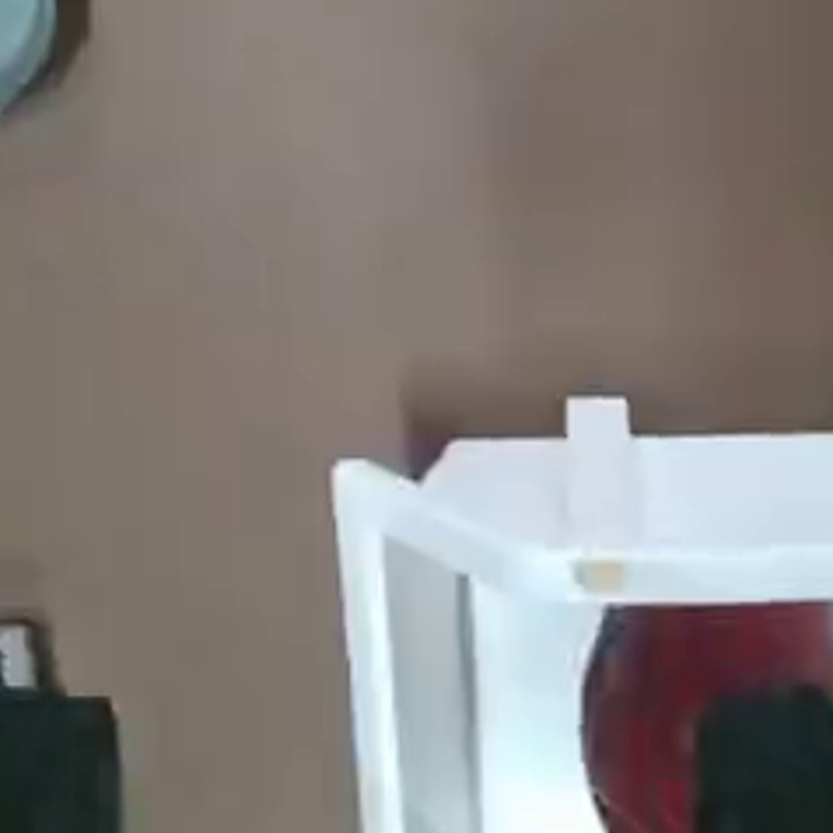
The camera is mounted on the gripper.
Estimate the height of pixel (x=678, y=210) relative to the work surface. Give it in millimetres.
around 0mm
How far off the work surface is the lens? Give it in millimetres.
around 363mm
